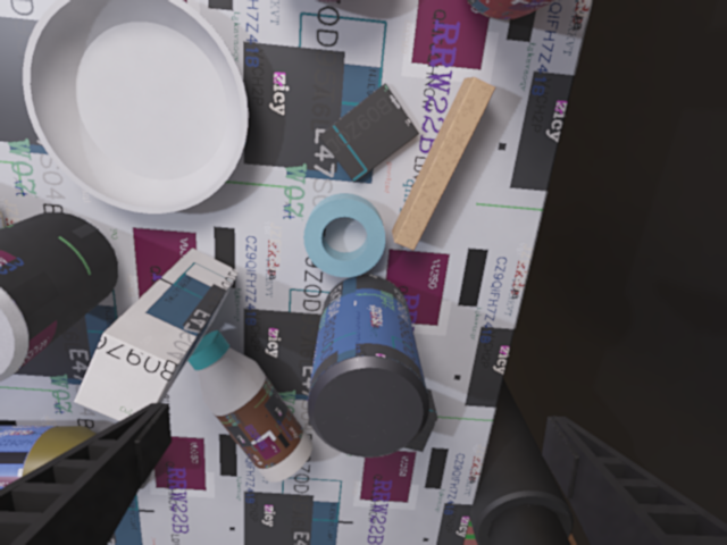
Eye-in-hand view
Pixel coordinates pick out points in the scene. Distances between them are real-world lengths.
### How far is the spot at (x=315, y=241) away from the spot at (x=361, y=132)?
79 mm.

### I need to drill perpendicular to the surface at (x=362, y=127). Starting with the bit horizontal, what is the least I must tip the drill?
90°.

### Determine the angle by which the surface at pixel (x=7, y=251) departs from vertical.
0°.

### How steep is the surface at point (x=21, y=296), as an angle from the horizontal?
90°.

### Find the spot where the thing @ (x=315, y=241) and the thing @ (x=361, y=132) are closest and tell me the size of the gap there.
9 mm.

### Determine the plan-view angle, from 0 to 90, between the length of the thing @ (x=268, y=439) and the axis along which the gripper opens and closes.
60°.

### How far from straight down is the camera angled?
21°.

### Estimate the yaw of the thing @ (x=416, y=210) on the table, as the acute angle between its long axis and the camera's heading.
25°.

